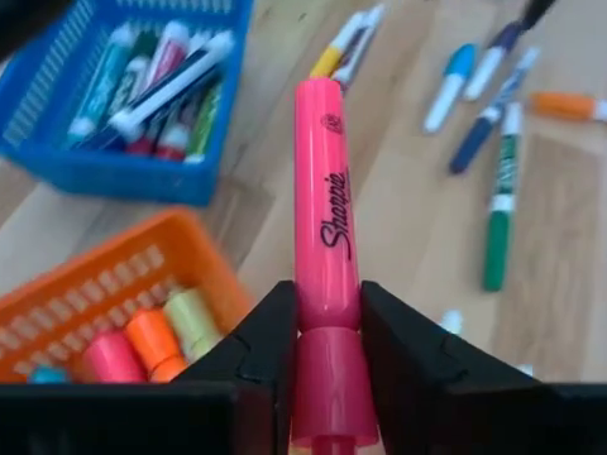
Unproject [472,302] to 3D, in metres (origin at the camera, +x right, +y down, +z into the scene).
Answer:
(0.089, 0.040, 0.217)

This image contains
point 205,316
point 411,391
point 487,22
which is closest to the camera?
point 411,391

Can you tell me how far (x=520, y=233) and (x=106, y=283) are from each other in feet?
0.715

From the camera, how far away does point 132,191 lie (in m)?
0.218

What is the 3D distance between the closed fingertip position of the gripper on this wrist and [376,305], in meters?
0.022

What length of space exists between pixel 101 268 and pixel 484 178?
219 millimetres

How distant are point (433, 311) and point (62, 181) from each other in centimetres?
20.6

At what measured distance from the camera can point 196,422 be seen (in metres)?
0.035

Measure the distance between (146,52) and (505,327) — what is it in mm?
269

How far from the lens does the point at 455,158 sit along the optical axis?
0.251 meters

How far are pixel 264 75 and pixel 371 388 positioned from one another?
0.244 m

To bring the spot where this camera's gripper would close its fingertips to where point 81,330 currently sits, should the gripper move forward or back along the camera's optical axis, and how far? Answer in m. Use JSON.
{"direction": "forward", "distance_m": 0.055}

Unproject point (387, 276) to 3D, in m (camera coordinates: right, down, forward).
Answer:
(0.045, 0.026, 0.221)

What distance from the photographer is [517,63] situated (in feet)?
0.979

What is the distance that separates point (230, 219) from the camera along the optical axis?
0.757ft

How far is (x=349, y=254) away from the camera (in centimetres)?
10.6

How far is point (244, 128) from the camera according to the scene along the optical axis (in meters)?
0.262

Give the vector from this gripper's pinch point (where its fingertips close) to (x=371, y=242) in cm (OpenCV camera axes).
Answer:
(3.0, -1.2, 12.0)

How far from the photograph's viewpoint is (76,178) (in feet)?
0.676

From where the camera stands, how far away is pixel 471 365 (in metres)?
0.064

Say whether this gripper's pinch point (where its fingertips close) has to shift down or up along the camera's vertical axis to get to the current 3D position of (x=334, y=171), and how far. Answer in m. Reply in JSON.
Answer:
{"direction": "up", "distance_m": 0.036}

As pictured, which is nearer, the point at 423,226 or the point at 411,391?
the point at 411,391

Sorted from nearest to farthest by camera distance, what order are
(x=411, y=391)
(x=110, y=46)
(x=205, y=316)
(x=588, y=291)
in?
(x=411, y=391) < (x=205, y=316) < (x=588, y=291) < (x=110, y=46)

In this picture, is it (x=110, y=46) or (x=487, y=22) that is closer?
(x=110, y=46)

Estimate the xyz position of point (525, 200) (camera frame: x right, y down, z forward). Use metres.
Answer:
(0.134, -0.016, 0.249)

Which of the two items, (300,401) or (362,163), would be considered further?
(362,163)

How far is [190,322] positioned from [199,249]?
3.7 cm
